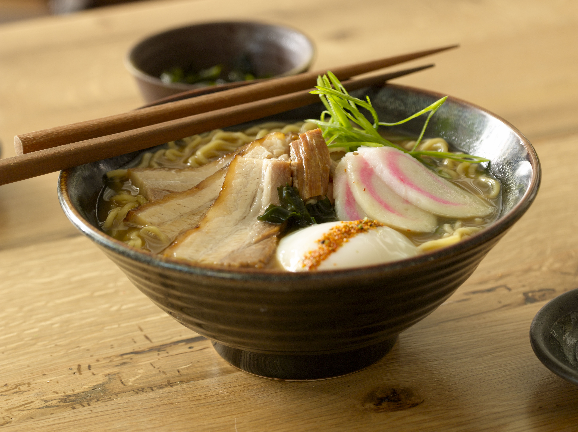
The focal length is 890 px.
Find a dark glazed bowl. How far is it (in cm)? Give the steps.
Pixel: (322, 300)
Endpoints: (159, 306), (534, 196)
Apparent size = √((534 - 159)² + (306 - 196)²) = 391 px
Real size ≈ 14.8 cm
Distance from the camera = focal length · real size / apparent size = 890 · 14.8 / 391 = 33.7 cm
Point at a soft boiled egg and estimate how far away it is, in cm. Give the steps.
Pixel: (343, 246)
Endpoints: (277, 250), (411, 242)
Apparent size = √((411 - 277)² + (250 - 242)²) = 134 px
Real size ≈ 5.4 cm
Distance from the camera = focal length · real size / apparent size = 890 · 5.4 / 134 = 35.9 cm
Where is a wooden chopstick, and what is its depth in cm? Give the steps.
Pixel: (194, 104)
Endpoints: (14, 145), (454, 45)
Apparent size = √((454 - 14)² + (145 - 45)²) = 451 px
Real size ≈ 21.8 cm
Distance from the camera = focal length · real size / apparent size = 890 · 21.8 / 451 = 43.0 cm
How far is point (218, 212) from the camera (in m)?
0.397
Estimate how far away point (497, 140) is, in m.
0.415
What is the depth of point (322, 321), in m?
0.326
